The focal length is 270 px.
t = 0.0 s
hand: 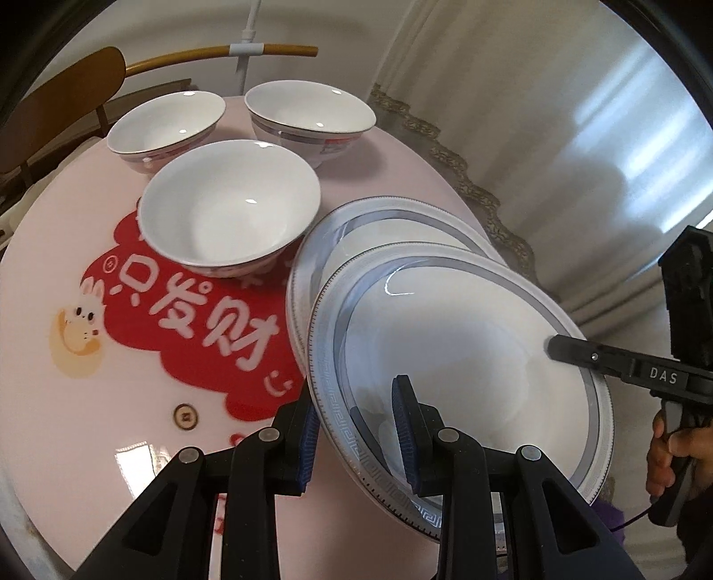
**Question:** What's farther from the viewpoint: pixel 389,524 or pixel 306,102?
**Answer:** That would be pixel 306,102.

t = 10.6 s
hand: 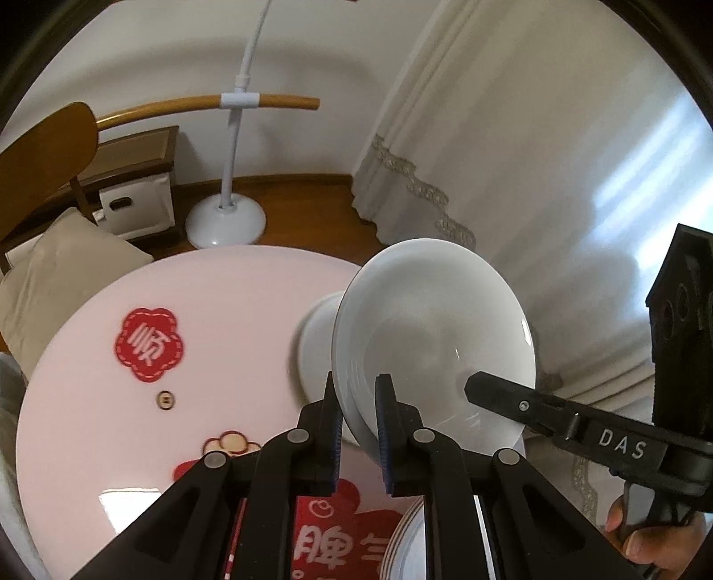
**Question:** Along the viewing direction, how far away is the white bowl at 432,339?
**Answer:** Roughly 0.166 metres.

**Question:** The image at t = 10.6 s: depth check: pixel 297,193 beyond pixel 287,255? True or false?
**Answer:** true

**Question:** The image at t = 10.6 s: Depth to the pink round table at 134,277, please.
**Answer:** The depth is 0.242 metres.

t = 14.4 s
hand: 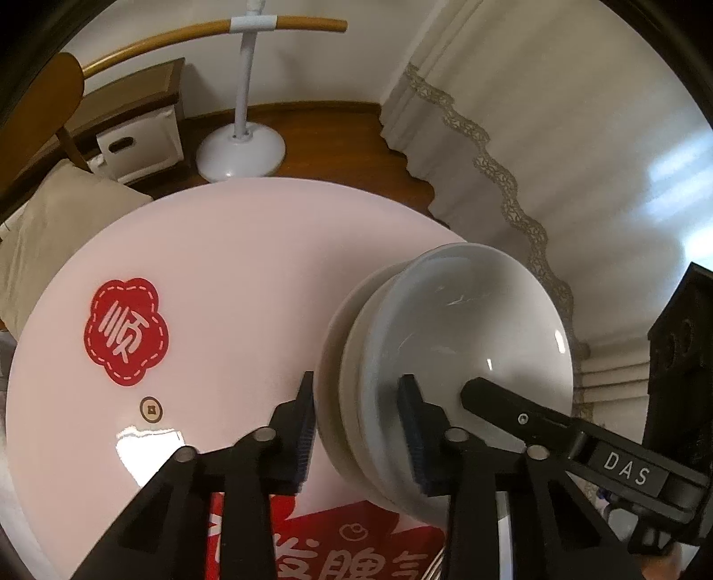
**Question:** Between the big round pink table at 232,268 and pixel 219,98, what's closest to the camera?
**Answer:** Looks like the big round pink table at 232,268.

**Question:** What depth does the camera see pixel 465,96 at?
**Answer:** Roughly 0.810 metres from the viewpoint.

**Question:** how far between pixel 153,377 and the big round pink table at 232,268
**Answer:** About 0.102 metres, straight-line.

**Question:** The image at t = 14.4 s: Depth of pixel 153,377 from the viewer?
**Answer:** The camera is 0.156 metres from pixel 153,377.

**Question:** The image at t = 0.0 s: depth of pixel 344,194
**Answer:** It's 0.288 metres away.

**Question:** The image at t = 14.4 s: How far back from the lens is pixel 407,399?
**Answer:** Roughly 0.099 metres.

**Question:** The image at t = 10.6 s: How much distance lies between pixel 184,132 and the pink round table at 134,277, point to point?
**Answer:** The distance is about 1.157 metres.

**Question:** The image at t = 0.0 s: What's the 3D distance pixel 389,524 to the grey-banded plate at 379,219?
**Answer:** About 0.225 metres.

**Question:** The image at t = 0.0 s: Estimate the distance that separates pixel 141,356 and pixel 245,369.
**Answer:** 0.084 metres

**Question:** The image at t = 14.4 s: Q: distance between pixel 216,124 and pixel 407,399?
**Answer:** Roughly 1.478 metres in a straight line.

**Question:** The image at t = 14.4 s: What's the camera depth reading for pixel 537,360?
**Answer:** Close to 0.154 metres.

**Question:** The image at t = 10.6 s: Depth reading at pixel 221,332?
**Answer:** The camera is 0.256 metres from pixel 221,332.

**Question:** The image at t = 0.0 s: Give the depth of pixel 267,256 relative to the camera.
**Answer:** Close to 0.169 metres.

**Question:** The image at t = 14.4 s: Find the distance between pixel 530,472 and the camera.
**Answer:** Looks like 0.057 metres.

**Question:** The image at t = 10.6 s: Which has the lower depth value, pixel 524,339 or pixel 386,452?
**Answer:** That's pixel 386,452.

